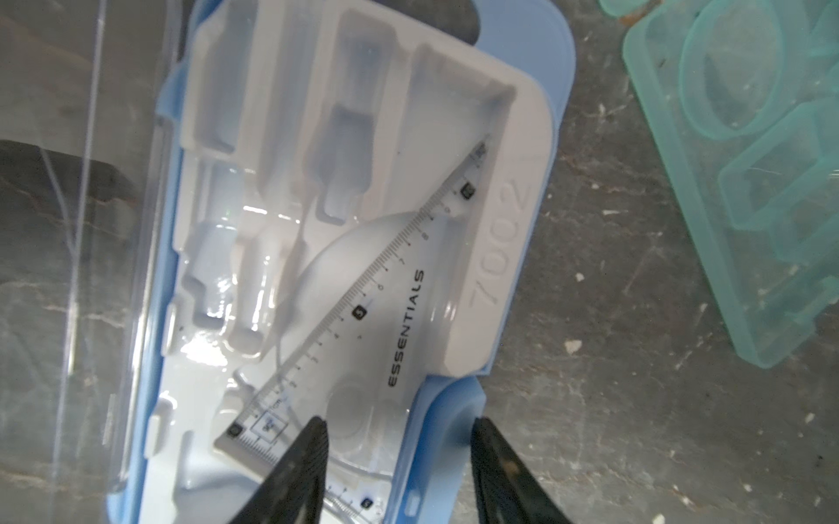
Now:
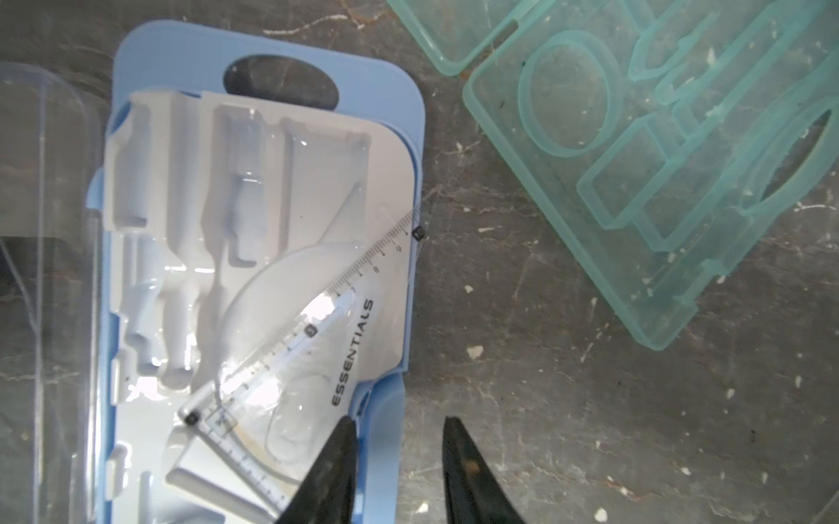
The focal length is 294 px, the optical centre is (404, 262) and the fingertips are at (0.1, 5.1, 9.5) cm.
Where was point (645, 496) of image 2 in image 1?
[704, 507]
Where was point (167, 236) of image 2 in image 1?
[257, 169]
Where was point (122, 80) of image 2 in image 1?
out of view
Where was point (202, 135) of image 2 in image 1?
[322, 45]
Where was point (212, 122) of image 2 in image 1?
[336, 30]
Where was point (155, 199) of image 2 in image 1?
[249, 120]
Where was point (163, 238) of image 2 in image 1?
[249, 171]
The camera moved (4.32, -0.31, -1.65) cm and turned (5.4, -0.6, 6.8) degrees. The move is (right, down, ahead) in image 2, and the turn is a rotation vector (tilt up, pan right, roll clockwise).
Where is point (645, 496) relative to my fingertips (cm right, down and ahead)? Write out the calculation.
In image 1: (704, 507)
Lens distortion: small
With the camera's turn undone = (704, 507) rotated by (-5.4, 0.6, -6.8) degrees = (767, 519)
Parallax in x = 767 - 645 = 122 px
Pixels from centre = 767 - 404 = 363 px
Depth = (focal length * move right - pixels from centre * move ahead) / parallax = (294 * 4.32 - 363 * (-1.65)) / 122 = (1270.08 - (-598.95)) / 122 = 1869.03 / 122 = 15.3 cm
Right of the camera: about 12.6 cm
Down from the camera: about 11.4 cm
Offset = (right, down, depth) - fingertips = (12.6, 11.4, 15.3) - (0.1, 5.1, 9.5) = (12.5, 6.3, 5.8) cm
Between the fingers? no
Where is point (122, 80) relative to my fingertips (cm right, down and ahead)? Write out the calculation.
In image 1: out of view, so can't triangulate
Estimated depth: about 9.1 cm
Right of the camera: about -8.7 cm
Down from the camera: about -5.3 cm
Offset = (right, down, depth) - fingertips = (-8.7, -5.3, 9.1) - (0.1, 5.1, 9.5) = (-8.8, -10.4, -0.4) cm
Between the fingers? no
